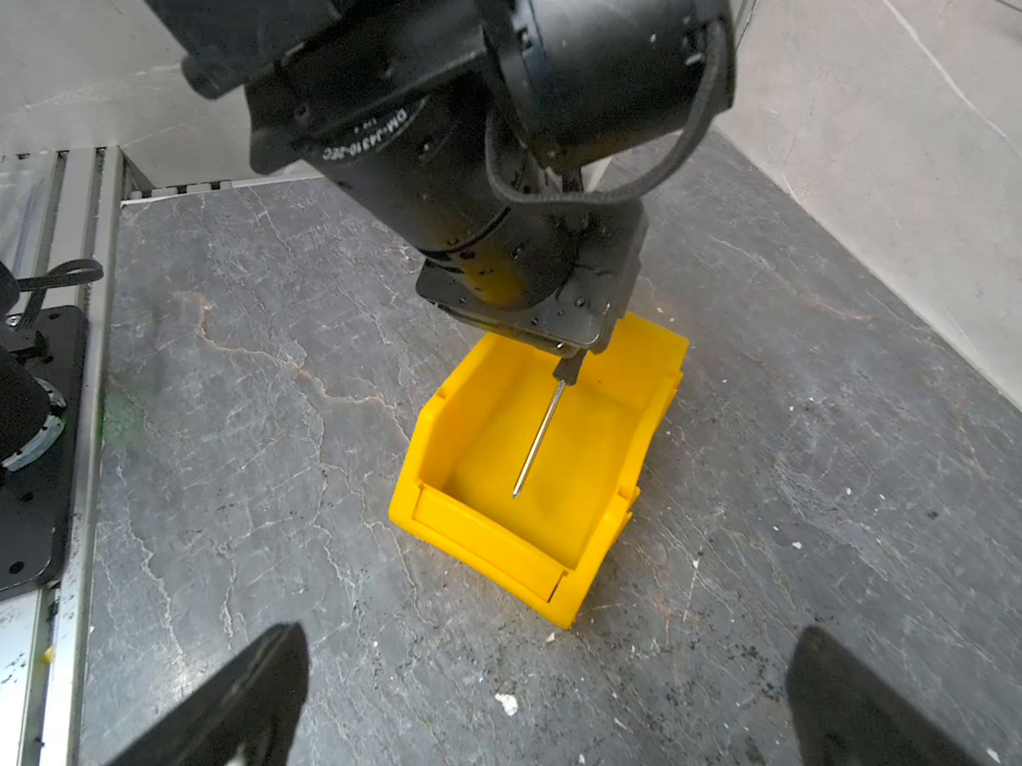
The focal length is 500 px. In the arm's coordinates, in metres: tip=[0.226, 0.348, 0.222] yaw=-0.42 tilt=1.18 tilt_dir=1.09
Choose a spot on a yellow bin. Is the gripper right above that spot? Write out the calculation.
Yellow bin: pixel (587, 447)
Going straight down, the gripper lands at: (477, 754)
Error right in the image ≈ 0.064 m
Error up in the image ≈ 0.171 m
Image right, in the arm's axes = (cos(yaw), sin(yaw)) = (cos(-0.42), sin(-0.42)) = (0.913, -0.408)
Image up, in the arm's axes = (-sin(yaw), cos(yaw)) = (0.408, 0.913)
Move = error right · image right + error up · image up = 0.064 · (0.913, -0.408) + 0.171 · (0.408, 0.913) = (0.128, 0.130) m
New position = tip + move = (0.226, 0.348) + (0.128, 0.130) = (0.354, 0.478) m
Distance to move = √(0.128² + 0.130²) = 0.182 m
Lined up (within 0.02 m)? 0.182 ≥ 0.02, so no
